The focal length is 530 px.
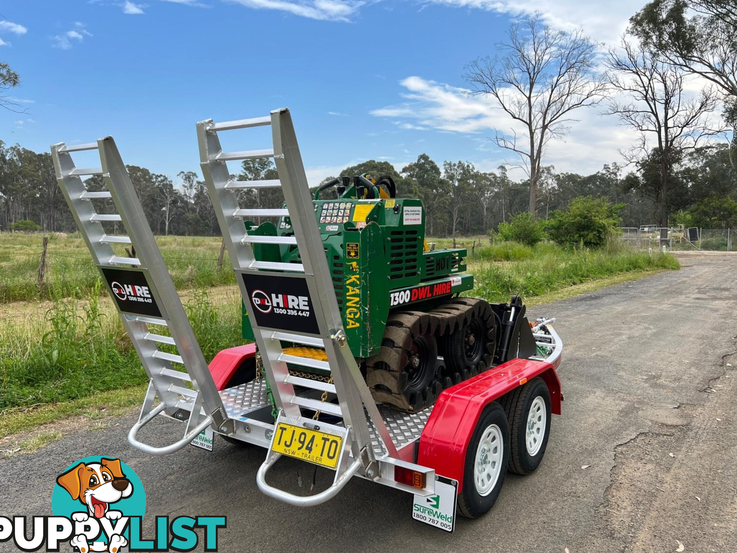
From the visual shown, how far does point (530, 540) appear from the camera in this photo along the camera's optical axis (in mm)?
3401

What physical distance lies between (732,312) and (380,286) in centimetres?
1117

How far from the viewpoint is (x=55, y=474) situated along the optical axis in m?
4.14

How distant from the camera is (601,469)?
4409 millimetres

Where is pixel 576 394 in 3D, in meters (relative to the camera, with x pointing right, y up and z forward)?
(2.46, -1.39, 6.26)

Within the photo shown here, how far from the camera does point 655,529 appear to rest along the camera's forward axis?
3.59 meters

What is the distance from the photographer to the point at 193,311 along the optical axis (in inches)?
294

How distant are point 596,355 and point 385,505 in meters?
5.42

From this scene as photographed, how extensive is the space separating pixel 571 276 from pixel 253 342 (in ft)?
45.3

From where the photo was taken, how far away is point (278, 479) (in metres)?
4.16

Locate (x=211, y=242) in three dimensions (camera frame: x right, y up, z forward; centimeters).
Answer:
(-1150, 246, 3859)

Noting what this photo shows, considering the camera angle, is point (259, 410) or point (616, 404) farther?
point (616, 404)

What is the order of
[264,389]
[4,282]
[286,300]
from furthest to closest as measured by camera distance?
[4,282] → [264,389] → [286,300]

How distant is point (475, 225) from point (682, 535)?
3051 inches

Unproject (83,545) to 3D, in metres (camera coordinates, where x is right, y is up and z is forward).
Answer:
(-1.78, -1.68, 3.27)

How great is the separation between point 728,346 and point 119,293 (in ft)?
30.1

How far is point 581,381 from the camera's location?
6763 mm

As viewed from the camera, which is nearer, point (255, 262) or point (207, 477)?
point (255, 262)

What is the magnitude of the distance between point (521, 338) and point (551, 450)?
48.1 inches

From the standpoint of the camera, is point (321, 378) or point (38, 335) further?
point (38, 335)

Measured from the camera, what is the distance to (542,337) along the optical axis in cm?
654

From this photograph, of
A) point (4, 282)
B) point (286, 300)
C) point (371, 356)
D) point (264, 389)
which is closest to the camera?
point (286, 300)

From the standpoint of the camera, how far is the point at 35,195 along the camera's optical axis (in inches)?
2648
